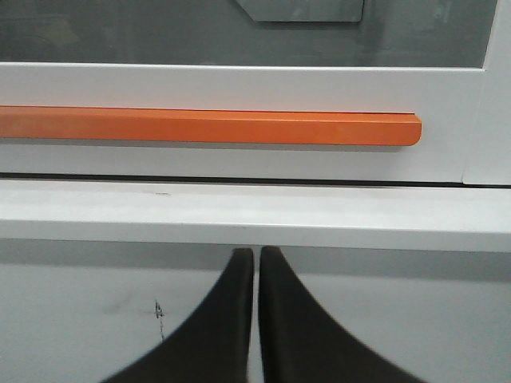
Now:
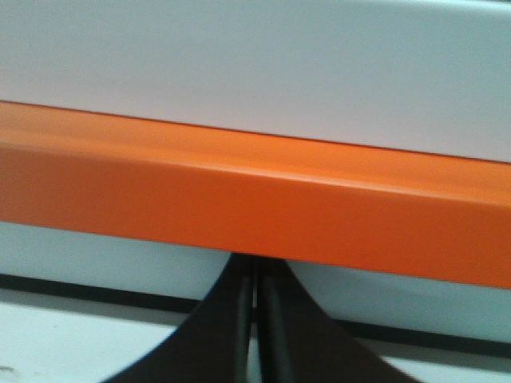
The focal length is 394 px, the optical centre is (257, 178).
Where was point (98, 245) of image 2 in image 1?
[170, 152]
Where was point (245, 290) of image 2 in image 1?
on the gripper
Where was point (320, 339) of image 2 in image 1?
on the gripper
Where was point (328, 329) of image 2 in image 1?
on the gripper
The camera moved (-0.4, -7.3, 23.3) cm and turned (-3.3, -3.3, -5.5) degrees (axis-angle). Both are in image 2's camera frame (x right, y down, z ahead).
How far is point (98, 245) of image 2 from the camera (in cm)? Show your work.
Match in image 1: (170, 152)
Lens distortion: small
Without the rotation = (170, 152) rotated by (3.3, 3.3, 5.5) degrees = (197, 122)
Shift in y = 122 − 245 = -123 px
Pixels from centre = 122 − 178 = -56 px
Depth = (focal length × move down − pixels from centre × move ahead) ÷ shift = (394 × (-7.3) − (-56) × 23.3) ÷ (-123) = (-2876.2 − (-1304.8)) ÷ (-123) = -1571.4 ÷ (-123) = 12.8 cm
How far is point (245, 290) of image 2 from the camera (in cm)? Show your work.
Match in image 1: it moves with the camera, so can't triangulate
Depth ≈ 9.4 cm
